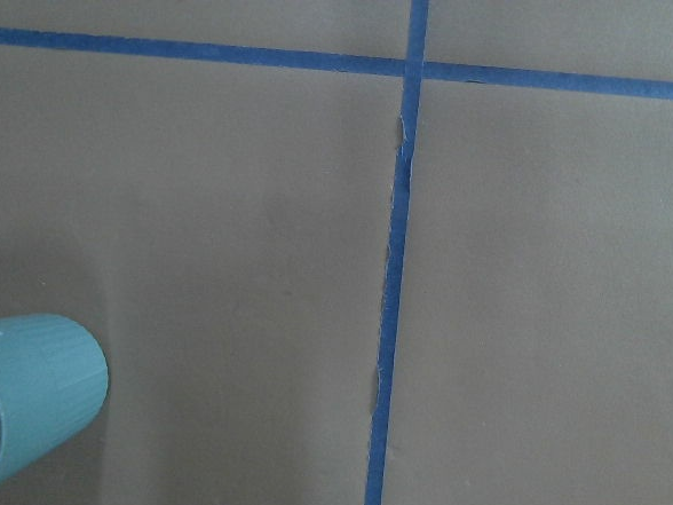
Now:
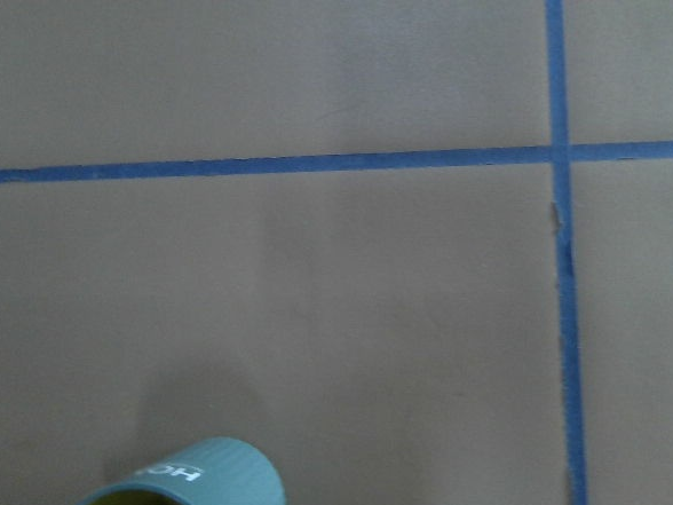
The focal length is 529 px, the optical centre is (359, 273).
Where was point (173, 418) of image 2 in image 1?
[4, 291]
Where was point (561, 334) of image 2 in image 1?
[390, 246]
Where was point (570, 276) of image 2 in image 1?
[406, 191]
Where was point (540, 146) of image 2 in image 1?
[395, 58]
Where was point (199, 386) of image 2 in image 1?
[33, 262]
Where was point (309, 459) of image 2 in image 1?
[136, 343]
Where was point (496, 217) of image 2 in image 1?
[342, 124]
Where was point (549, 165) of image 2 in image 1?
[402, 79]
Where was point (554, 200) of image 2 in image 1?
[400, 115]
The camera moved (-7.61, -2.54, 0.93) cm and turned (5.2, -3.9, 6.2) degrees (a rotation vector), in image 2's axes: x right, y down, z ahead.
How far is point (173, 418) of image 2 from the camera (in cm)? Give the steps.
Same point in image 1: (4, 291)
Lens distortion: small
With the camera's turn undone = (4, 291) rotated by (-5.2, 3.9, -6.2) degrees = (57, 373)
Shift in x = 57 - 173 = -116 px
Pixels from centre = 57 - 359 = -302 px
Depth = (focal length * move right - pixels from centre * move ahead) / shift = (529 * (-7.61) - (-302) * 0.93) / (-116) = (-4025.69 - (-280.86)) / (-116) = -3744.83 / (-116) = 32.3 cm
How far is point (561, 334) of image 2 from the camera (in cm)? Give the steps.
Same point in image 1: (390, 246)
Lens distortion: small
With the camera's turn undone = (390, 246) rotated by (-5.2, 3.9, -6.2) degrees = (426, 289)
Shift in x = 426 - 561 = -135 px
Pixels from centre = 426 - 359 = 67 px
Depth = (focal length * move right - pixels from centre * move ahead) / shift = (529 * (-7.61) - 67 * 0.93) / (-135) = (-4025.69 - 62.31) / (-135) = -4088 / (-135) = 30.3 cm
